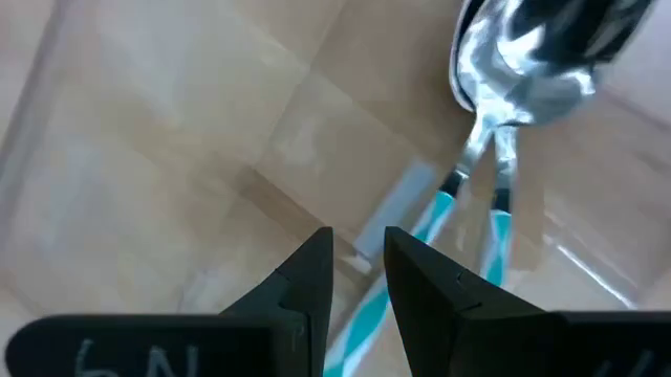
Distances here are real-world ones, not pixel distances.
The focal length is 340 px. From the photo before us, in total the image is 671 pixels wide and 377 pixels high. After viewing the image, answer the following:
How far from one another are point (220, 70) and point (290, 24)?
32 mm

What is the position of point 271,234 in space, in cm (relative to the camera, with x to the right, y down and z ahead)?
(-2.5, 1.9, 13.8)

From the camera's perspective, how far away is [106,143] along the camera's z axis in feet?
0.466

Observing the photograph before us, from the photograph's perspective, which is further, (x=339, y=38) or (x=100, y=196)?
(x=100, y=196)

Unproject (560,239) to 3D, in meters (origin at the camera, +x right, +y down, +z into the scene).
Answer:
(0.082, 0.019, 0.122)

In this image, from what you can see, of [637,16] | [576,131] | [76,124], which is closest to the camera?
[637,16]

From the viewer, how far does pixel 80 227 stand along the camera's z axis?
150 mm

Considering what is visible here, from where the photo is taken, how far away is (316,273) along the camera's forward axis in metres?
0.073

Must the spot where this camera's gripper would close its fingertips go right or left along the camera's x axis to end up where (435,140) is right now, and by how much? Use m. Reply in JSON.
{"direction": "right", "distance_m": 0.026}

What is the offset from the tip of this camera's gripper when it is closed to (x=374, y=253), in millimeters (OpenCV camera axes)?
(6, 8, 24)

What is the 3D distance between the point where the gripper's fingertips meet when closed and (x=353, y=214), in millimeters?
24

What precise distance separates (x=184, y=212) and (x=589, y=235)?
15.5 cm

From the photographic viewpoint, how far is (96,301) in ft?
0.506

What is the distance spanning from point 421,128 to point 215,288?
10.7 cm

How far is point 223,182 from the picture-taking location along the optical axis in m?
0.137

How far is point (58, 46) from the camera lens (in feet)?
0.456

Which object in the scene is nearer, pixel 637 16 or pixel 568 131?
pixel 637 16

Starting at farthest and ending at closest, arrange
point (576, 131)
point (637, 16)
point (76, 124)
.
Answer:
point (76, 124)
point (576, 131)
point (637, 16)

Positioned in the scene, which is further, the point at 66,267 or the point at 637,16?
the point at 66,267

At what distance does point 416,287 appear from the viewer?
79 millimetres

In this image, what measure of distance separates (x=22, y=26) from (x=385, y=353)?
201 millimetres

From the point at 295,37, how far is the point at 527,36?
7.7cm

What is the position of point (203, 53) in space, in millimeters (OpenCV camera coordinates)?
(-50, -51, 131)

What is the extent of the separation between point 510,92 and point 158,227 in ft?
0.468

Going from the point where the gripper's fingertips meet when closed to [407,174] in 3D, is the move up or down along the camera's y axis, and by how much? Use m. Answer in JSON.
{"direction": "up", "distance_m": 0.023}

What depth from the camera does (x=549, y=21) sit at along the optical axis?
98mm

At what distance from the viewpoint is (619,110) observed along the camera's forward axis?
11.4cm
